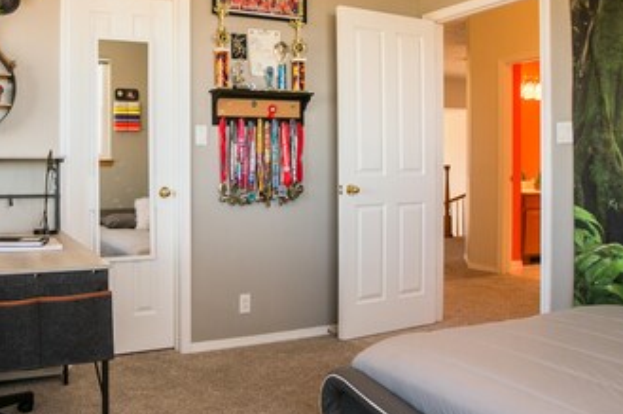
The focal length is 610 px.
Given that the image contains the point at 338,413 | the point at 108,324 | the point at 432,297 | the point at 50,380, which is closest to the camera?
the point at 108,324

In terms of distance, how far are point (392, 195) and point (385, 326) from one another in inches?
33.5

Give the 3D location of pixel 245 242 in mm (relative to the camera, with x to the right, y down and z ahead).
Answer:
(-417, 218, 3753)

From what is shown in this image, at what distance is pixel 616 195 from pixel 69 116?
9.27 ft

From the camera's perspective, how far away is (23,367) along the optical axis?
75.4 inches

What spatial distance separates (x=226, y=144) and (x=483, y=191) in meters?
3.75

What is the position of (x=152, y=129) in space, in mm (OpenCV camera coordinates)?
(-930, -453, 3442)

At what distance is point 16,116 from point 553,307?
10.1 feet

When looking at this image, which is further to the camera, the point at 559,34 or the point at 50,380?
the point at 559,34

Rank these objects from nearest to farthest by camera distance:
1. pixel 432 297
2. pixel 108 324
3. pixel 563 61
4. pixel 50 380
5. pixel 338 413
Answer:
pixel 108 324 < pixel 338 413 < pixel 50 380 < pixel 563 61 < pixel 432 297

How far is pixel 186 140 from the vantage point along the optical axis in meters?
3.48

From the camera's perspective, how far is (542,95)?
3.71 metres

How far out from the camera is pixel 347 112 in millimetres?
3924

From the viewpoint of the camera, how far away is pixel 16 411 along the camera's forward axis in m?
2.63

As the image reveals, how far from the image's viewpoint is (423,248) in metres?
4.36

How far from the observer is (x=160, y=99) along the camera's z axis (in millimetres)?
3451

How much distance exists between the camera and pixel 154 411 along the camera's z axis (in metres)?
2.72

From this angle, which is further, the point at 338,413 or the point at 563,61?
the point at 563,61

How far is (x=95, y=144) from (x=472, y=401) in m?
2.30

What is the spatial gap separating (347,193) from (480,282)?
2591 mm

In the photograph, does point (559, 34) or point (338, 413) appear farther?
point (559, 34)

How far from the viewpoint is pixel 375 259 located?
411 cm

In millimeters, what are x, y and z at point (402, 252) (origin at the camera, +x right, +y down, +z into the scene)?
(569, 290, 4247)
